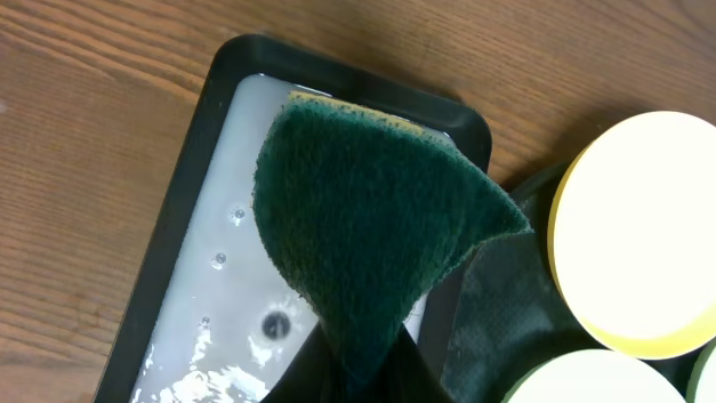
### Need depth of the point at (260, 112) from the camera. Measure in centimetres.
26.3

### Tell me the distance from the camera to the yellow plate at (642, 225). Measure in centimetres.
29.9

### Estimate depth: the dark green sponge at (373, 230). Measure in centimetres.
6.7

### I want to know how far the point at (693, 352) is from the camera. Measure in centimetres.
30.0

